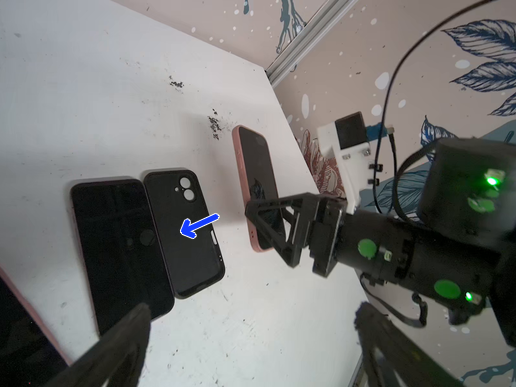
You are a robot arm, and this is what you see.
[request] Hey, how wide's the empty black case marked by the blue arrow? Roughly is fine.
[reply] About 0.07 m.
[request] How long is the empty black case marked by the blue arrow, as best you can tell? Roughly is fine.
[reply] About 0.15 m.
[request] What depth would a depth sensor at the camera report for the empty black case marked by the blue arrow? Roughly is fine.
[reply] About 0.28 m.
